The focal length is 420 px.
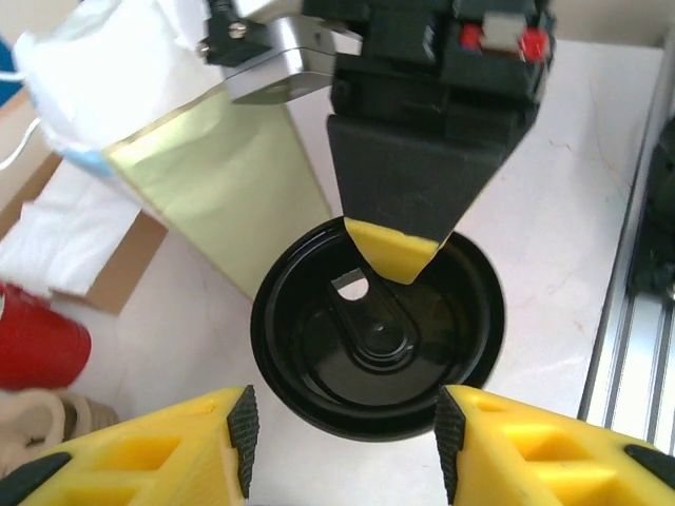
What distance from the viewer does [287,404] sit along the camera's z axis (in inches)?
5.37

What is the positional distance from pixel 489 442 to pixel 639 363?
377 millimetres

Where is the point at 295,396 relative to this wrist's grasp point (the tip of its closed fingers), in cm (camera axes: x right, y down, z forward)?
(-1.6, 1.3, 4.3)

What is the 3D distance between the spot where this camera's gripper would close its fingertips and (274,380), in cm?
5.5

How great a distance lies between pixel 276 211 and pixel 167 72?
204 mm

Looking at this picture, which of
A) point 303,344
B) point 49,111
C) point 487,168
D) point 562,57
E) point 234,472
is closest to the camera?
point 234,472

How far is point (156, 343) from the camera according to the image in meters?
0.461

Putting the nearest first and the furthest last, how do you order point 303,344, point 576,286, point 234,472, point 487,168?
1. point 234,472
2. point 487,168
3. point 303,344
4. point 576,286

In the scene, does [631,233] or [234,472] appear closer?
[234,472]

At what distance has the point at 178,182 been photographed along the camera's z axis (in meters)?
0.252

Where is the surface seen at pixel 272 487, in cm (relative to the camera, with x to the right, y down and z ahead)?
(-5.8, 20.7, 36.3)

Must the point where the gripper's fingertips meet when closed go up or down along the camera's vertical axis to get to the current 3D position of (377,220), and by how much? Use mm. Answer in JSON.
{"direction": "up", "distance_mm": 46}

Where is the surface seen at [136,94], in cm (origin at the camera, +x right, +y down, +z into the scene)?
(-19.5, -15.3, 39.8)

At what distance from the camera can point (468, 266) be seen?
0.154 m

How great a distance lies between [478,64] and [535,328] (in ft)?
1.117

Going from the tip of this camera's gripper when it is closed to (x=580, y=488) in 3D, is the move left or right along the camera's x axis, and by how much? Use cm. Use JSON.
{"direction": "right", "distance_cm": 3.3}

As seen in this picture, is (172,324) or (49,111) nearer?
(49,111)

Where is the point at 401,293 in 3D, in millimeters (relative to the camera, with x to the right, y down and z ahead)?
(26, 17, 170)

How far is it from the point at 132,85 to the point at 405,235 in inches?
14.43

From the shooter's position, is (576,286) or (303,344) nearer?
(303,344)

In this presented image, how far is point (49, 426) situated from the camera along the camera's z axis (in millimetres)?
346

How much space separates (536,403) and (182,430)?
14.14 inches

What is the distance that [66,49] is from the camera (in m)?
0.344

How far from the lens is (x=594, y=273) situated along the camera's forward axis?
1.311ft

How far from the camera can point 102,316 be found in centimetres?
49.4

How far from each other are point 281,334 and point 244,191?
0.500 feet

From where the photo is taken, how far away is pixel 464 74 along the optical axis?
10.5 cm
